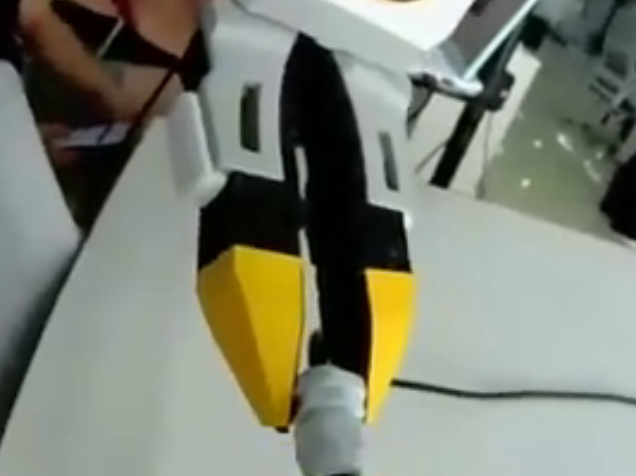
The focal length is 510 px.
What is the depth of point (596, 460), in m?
0.368
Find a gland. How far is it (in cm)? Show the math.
Pixel: (329, 422)
Opposite edges: (294, 424), (365, 424)
Apparent size = 365 - 294 = 71 px
Real size ≈ 1.8 cm
Depth = focal length × real size / apparent size = 510 × 1.8 / 71 = 12.9 cm
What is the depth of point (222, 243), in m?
0.127
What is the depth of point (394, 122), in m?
0.171
